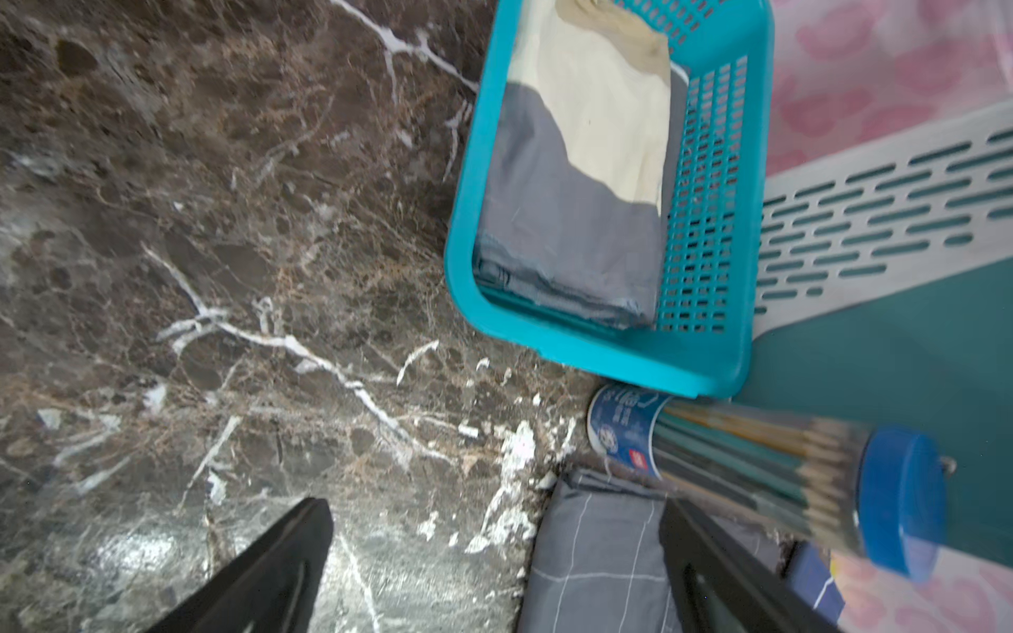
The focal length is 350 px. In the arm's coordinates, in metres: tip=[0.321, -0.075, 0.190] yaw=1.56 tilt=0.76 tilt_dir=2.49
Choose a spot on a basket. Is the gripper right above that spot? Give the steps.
Basket: pixel (603, 352)
Going straight down, the gripper lands at: (369, 420)
Gap right in the picture ≈ 0.112 m
Gap up in the picture ≈ 0.043 m
Picture right, in the arm's axes = (cos(yaw), sin(yaw)) = (cos(1.56), sin(1.56)) = (0.011, 1.000)
Picture up, in the arm's axes = (-sin(yaw), cos(yaw)) = (-1.000, 0.011)
Move = gap right × picture right + gap up × picture up = 0.112 × (0.011, 1.000) + 0.043 × (-1.000, 0.011) = (-0.042, 0.112) m
Target = tip + move = (0.321, -0.075) + (-0.042, 0.112) = (0.279, 0.037) m
Length of the move = √((-0.042)² + 0.112²) = 0.120 m
Lined up (within 0.02 m)? 0.120 ≥ 0.02, so no
